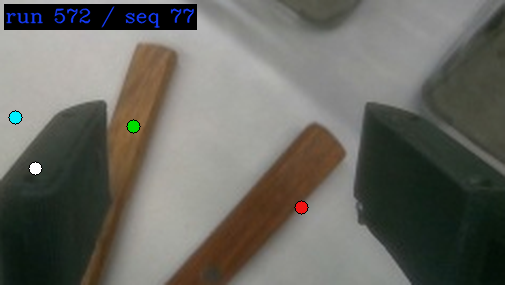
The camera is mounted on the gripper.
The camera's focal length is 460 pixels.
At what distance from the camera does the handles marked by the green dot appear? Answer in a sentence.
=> The scene depth at the handles marked by the green dot is 16.0 cm.
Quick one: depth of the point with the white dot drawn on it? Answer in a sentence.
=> The depth of the point with the white dot drawn on it is 7.0 cm.
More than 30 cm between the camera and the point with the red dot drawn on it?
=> Nope
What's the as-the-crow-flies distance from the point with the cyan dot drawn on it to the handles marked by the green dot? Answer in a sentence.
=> The point with the cyan dot drawn on it and the handles marked by the green dot sit about 5.2 cm from each other.
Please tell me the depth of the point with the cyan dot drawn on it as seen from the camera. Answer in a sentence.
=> The camera sees the point with the cyan dot drawn on it at a depth of 17.2 cm.
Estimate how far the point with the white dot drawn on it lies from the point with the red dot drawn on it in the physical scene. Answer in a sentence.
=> The 3D distance between the point with the red dot drawn on it and the point with the white dot drawn on it comes to 11.1 cm.
